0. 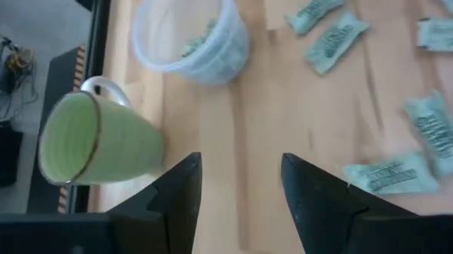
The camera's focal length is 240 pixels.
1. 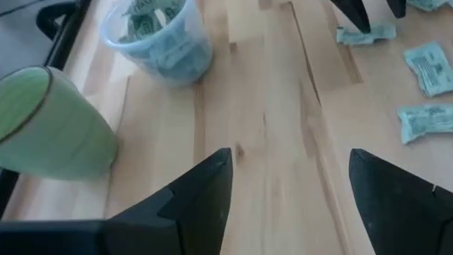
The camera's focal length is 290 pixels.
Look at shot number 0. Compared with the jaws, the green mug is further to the left in the image.
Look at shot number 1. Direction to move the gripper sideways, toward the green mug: left.
